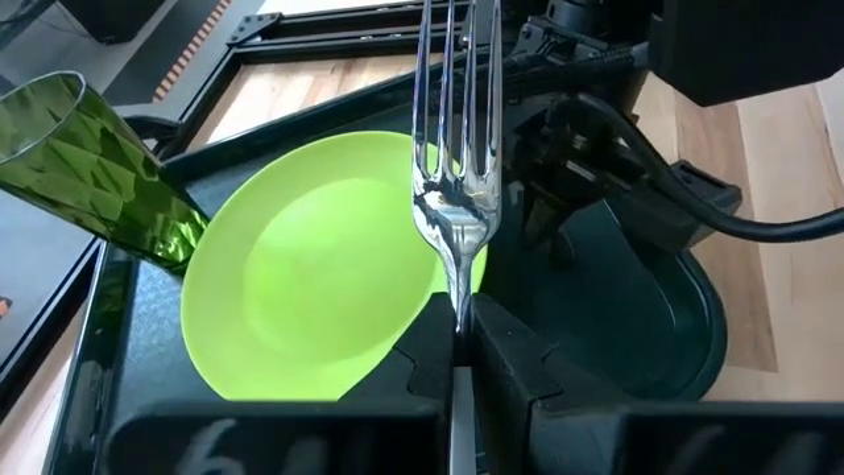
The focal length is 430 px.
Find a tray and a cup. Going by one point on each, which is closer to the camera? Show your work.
Tray: pixel (133, 374), depth ≈ 33.9 cm
Cup: pixel (81, 169), depth ≈ 26.9 cm
Comparison: 26.9 < 33.9
Closer: cup
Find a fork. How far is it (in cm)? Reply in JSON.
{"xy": [455, 197], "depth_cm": 10.9}
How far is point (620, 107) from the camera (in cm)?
19.6
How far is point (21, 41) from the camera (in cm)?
323.0
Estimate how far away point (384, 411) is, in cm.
3.5
